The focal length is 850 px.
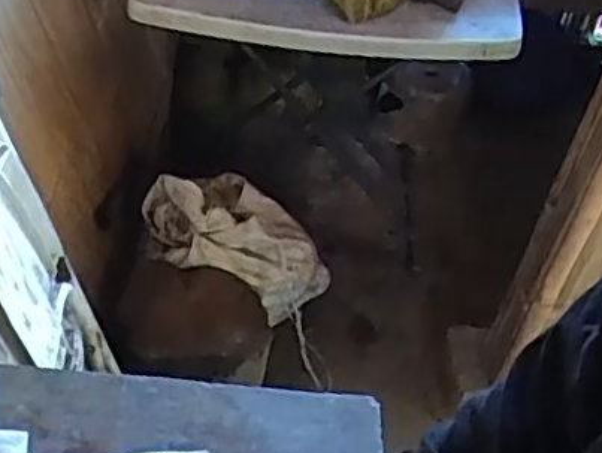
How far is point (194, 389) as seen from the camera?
654 millimetres

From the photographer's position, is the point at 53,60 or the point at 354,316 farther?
the point at 354,316

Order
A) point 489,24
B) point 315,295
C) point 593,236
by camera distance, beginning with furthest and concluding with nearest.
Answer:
point 315,295
point 489,24
point 593,236

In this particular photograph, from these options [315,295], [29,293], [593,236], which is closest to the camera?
[29,293]

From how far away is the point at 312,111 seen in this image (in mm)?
2157

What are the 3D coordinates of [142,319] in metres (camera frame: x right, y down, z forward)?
(-0.280, 0.164, 1.502)

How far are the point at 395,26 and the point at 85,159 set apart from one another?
613 mm

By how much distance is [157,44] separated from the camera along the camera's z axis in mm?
1900

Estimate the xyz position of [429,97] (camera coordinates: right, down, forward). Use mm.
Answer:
(346, -346, 2325)

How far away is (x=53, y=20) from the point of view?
1521 millimetres

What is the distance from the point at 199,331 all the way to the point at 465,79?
1.197m

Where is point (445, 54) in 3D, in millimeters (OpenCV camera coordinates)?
(271, -323, 1620)

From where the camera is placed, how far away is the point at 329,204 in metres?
2.001

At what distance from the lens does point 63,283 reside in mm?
1137

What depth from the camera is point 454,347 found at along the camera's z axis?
177.0cm

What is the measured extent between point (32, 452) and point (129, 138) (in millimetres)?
1393

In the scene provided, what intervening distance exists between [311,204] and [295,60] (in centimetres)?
33.6

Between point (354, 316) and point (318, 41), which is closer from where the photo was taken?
point (318, 41)

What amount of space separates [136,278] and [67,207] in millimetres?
188

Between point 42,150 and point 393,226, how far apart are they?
91.6 centimetres

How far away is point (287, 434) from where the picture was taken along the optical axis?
633 mm

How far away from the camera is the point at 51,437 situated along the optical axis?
61.7cm

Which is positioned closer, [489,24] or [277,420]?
[277,420]
